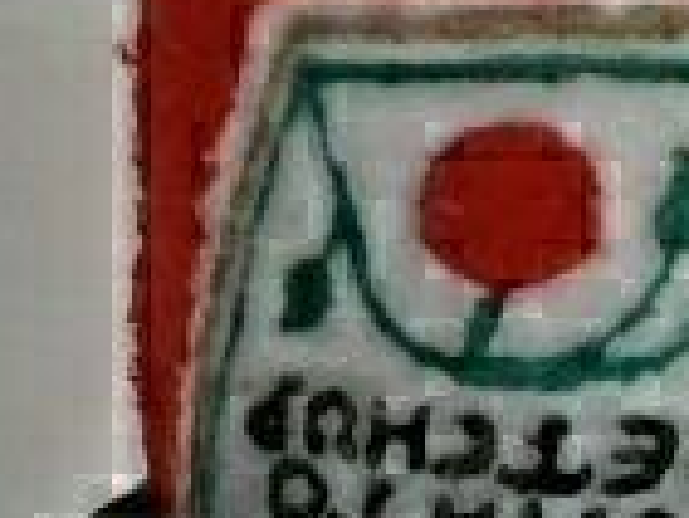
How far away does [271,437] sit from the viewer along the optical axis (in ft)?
0.420

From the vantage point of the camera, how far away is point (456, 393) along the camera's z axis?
0.128 meters

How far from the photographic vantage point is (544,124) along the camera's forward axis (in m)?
0.127

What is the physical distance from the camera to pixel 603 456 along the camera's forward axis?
0.129 m

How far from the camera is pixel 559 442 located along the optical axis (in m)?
0.128

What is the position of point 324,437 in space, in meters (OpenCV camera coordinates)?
(-0.002, 0.015, 0.128)

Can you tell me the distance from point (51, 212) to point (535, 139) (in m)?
0.120

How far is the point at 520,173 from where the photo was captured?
127 millimetres

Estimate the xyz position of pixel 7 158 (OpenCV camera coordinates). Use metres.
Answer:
(-0.052, -0.016, 0.230)

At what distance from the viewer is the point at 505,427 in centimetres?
12.8

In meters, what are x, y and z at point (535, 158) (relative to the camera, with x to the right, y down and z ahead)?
(0.016, -0.008, 0.127)

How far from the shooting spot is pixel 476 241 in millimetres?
127

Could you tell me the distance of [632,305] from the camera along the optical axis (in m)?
0.128
